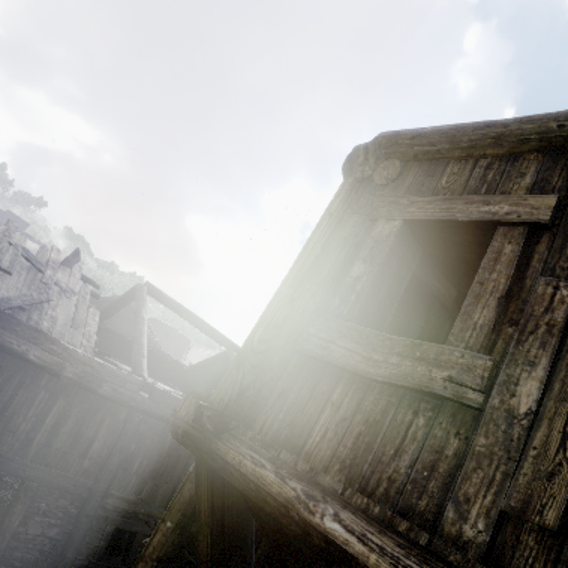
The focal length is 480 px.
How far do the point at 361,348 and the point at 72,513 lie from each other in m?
12.3

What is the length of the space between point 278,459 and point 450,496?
109cm

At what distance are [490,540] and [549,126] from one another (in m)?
2.61

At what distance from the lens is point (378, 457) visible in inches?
108

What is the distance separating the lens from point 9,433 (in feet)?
37.8

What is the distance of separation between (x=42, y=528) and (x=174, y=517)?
8.05 meters

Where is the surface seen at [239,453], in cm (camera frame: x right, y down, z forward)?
(-30, 111, 317)

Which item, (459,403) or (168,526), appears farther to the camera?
(168,526)

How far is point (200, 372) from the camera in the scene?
2113 centimetres

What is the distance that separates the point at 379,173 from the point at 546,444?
2.52 m

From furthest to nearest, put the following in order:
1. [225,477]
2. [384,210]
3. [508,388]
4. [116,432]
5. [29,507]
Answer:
1. [116,432]
2. [29,507]
3. [384,210]
4. [225,477]
5. [508,388]

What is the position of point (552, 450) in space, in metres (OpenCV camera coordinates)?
(1.21, 0.75, 2.26)

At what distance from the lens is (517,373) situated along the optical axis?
8.33 feet

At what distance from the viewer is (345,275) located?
3727 millimetres

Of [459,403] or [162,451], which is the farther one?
[162,451]

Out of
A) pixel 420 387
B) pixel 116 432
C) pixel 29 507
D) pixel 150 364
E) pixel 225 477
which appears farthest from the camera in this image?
pixel 150 364

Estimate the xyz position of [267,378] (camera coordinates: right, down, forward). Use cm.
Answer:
(-13, 70, 358)

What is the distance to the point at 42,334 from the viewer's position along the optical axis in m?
12.0

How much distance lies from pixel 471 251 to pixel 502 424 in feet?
5.00

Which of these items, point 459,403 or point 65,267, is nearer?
point 459,403

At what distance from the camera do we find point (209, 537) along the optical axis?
367 cm

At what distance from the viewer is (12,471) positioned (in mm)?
11538

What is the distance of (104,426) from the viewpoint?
1294 cm
